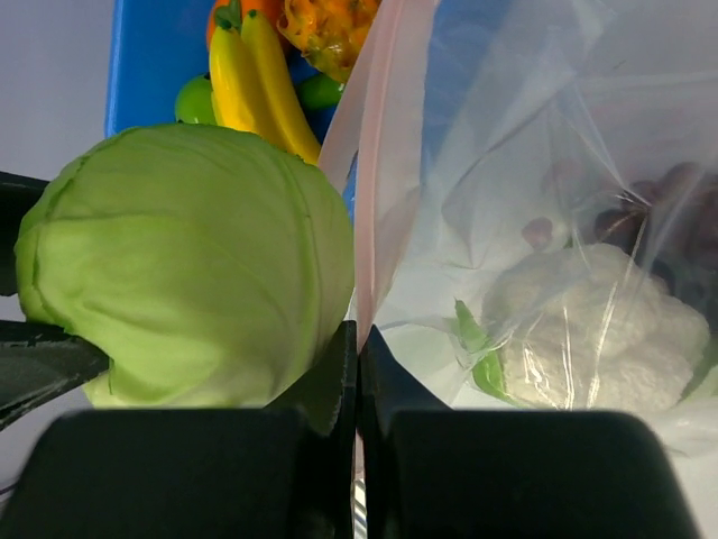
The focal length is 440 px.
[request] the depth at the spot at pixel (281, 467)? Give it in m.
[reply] 0.032 m.
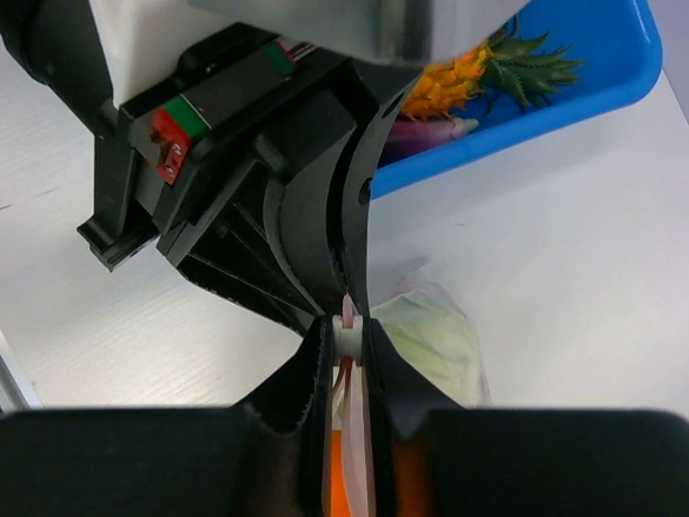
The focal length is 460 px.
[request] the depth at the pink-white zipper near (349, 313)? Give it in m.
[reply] 0.145 m.
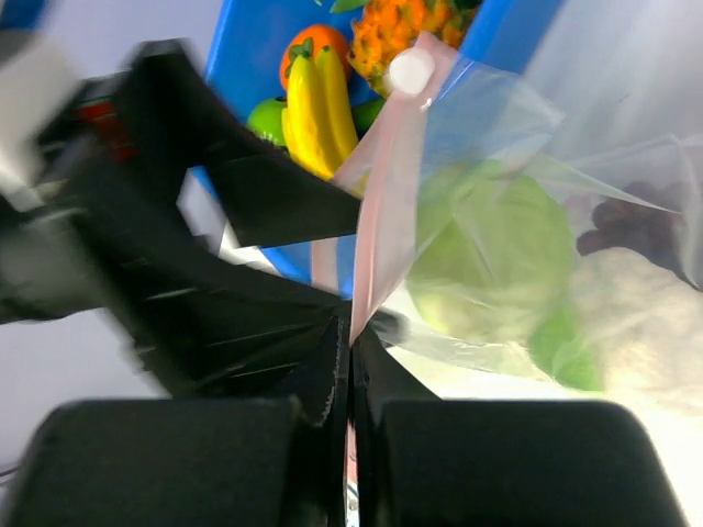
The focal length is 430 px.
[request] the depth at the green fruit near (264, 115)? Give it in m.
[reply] 0.481 m.
